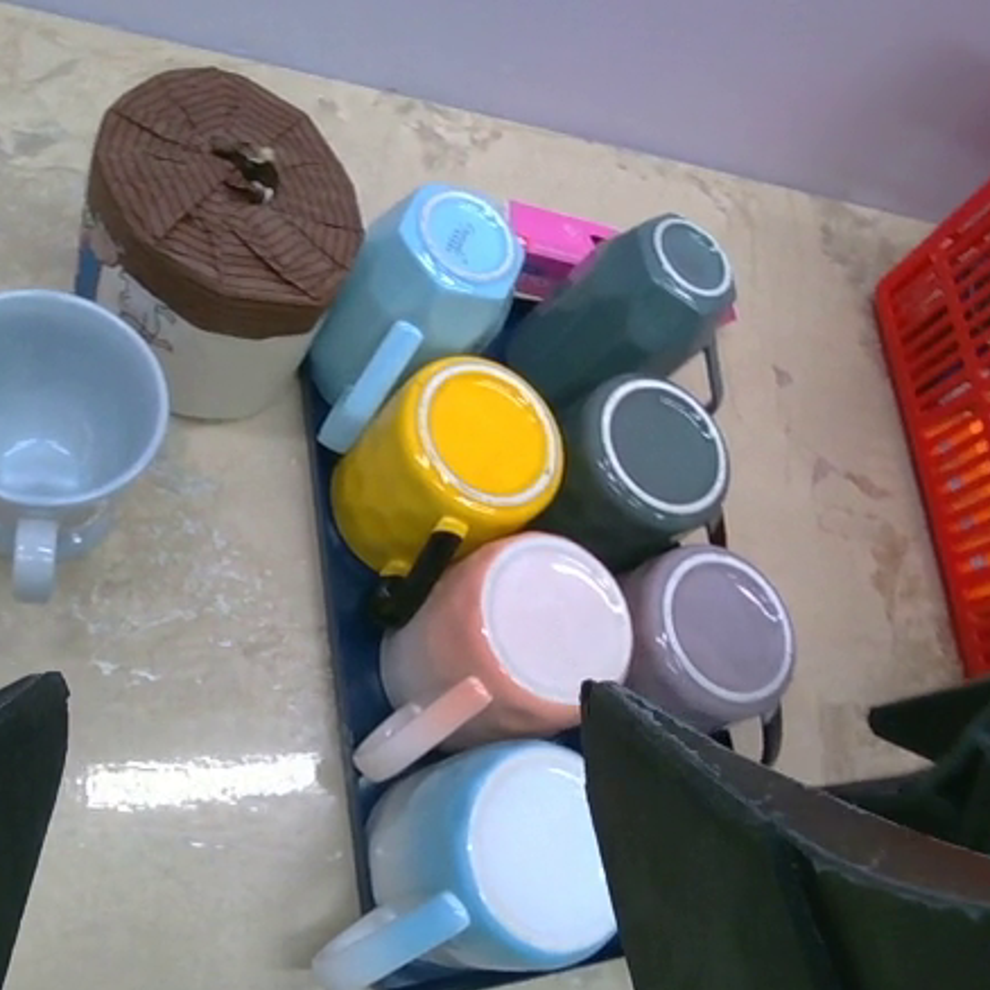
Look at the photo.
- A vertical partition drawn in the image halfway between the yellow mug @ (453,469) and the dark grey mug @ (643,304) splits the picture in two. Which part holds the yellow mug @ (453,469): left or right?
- left
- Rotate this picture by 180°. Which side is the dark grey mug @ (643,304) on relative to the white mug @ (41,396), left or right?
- left
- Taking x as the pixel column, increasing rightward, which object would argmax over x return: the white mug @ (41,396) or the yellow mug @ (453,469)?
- the yellow mug
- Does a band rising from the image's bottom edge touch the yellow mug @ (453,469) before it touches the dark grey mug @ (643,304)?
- yes
